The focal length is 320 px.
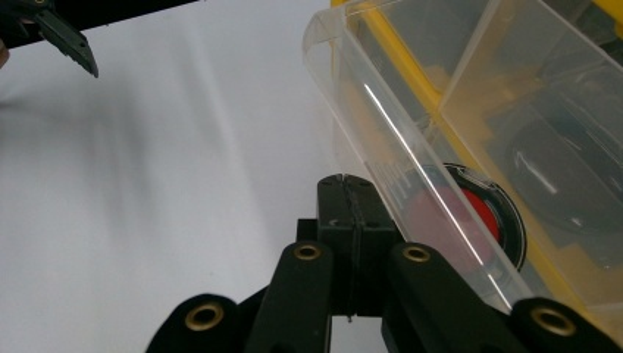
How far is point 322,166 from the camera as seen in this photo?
12.04 inches

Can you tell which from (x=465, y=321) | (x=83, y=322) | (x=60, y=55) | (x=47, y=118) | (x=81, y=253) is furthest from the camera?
(x=60, y=55)

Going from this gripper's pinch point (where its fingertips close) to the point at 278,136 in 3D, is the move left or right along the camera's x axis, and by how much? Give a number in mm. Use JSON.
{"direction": "left", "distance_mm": 42}

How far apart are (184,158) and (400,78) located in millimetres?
214

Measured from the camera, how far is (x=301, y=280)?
66mm

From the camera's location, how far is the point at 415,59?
0.205 meters

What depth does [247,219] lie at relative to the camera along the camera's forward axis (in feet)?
0.929

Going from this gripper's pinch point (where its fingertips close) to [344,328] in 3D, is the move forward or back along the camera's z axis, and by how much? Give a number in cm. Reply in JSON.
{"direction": "forward", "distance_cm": 13.0}

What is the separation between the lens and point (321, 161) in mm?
309

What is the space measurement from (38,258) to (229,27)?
313mm

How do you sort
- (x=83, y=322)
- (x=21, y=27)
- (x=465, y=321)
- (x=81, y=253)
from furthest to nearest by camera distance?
(x=81, y=253), (x=83, y=322), (x=21, y=27), (x=465, y=321)

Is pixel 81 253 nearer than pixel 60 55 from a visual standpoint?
Yes

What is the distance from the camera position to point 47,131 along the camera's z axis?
1.079ft

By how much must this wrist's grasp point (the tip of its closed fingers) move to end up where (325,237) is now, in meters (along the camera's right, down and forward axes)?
(-0.005, 0.009, -0.030)

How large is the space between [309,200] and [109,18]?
0.368 metres

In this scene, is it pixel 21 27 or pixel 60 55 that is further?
pixel 60 55

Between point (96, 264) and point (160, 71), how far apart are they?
0.217 metres

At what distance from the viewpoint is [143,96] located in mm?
348

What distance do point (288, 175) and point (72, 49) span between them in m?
0.184

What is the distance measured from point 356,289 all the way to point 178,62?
369 mm

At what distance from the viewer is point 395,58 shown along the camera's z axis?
210 mm

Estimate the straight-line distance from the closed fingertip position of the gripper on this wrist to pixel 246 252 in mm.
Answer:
179

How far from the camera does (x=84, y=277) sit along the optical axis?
0.262m

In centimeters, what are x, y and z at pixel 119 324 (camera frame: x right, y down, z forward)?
(-14.8, 11.5, 24.6)

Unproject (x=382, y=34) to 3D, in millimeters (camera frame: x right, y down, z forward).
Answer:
(48, -95, 213)

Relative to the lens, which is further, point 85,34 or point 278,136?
point 85,34

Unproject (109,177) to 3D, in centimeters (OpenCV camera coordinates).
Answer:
(-19.3, 0.1, 30.5)
